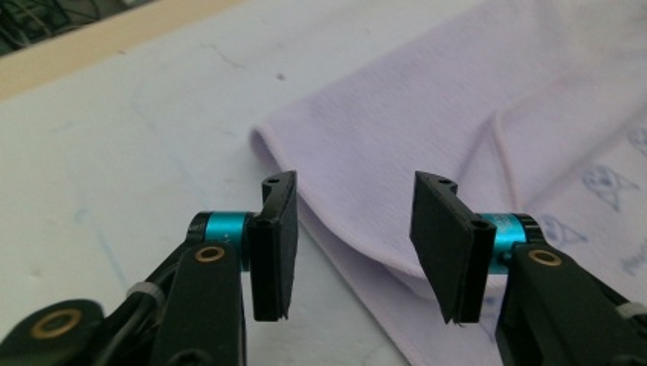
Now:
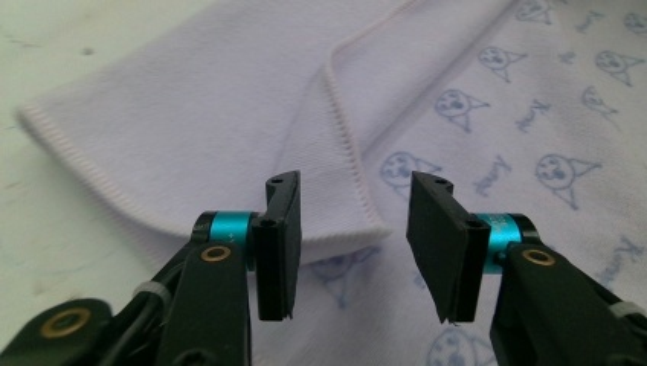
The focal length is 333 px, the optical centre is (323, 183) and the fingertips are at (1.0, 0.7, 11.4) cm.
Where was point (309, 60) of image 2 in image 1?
[470, 117]
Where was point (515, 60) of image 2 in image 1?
out of view
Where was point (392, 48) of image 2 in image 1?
[546, 117]
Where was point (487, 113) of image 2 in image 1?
[636, 195]
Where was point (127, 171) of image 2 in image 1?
[320, 188]
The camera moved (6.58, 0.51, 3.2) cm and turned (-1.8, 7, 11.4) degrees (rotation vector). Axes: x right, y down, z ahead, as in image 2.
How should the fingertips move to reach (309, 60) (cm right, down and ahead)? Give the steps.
Same point in image 1: (470, 117)
Lens distortion: small
Corrected for the turn = (470, 117) rotated by (1.8, -7, -11.4) degrees = (409, 86)
Shift in x = 409 - 309 = 100 px
Pixels from centre = 409 - 323 = 86 px
Depth = (focal length × move right - pixels from centre × move ahead) / shift = (333 × 6.58 - 86 × 3.2) / 100 = (2191.14 - 275.2) / 100 = 1915.94 / 100 = 19.2 cm
Right of the camera = (x - centre x) × depth / focal length = (309 - 323) × 19.2 / 333 = -0.8 cm
Down from the camera = (y - centre y) × depth / focal length = (60 - 183) × 19.2 / 333 = -7.1 cm
Offset = (right, down, depth) - fingertips = (-0.8, -7.1, 19.2) - (1.0, 0.7, 11.4) = (-1.8, -7.8, 7.8) cm
Between the fingers? no
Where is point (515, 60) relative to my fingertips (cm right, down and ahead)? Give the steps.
Same point in image 1: out of view, so can't triangulate
Estimated depth ≈ 20.4 cm
Right of the camera ≈ 11.9 cm
Down from the camera ≈ -7.6 cm
Offset = (right, down, depth) - fingertips = (11.9, -7.6, 20.4) - (1.0, 0.7, 11.4) = (10.9, -8.3, 9.0) cm
Between the fingers? no
